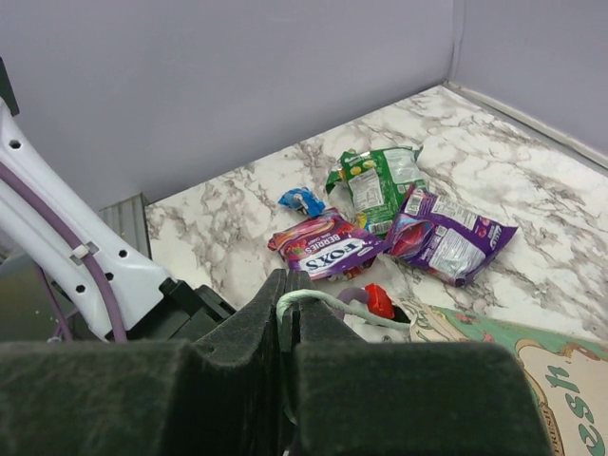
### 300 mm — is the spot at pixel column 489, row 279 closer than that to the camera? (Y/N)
N

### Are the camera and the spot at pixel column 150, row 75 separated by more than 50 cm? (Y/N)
Y

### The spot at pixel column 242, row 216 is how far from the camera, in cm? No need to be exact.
Roughly 67 cm

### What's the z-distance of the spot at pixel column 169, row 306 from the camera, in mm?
Roughly 270 mm

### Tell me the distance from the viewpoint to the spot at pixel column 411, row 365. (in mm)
Roughly 33 mm

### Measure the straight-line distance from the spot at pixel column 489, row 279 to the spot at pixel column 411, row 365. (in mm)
Roughly 513 mm

